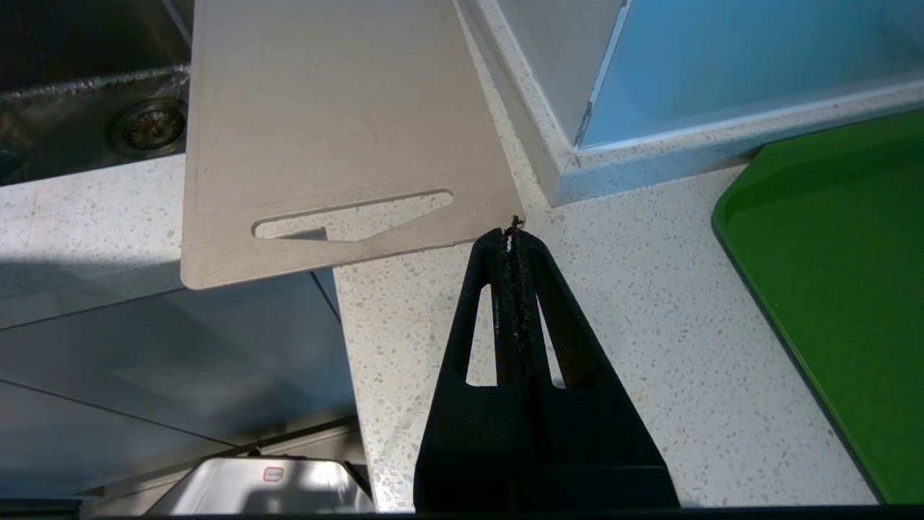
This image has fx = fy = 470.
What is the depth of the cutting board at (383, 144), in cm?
38.7
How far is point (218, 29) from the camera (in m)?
0.441
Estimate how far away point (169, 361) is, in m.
0.523
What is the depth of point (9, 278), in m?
0.326
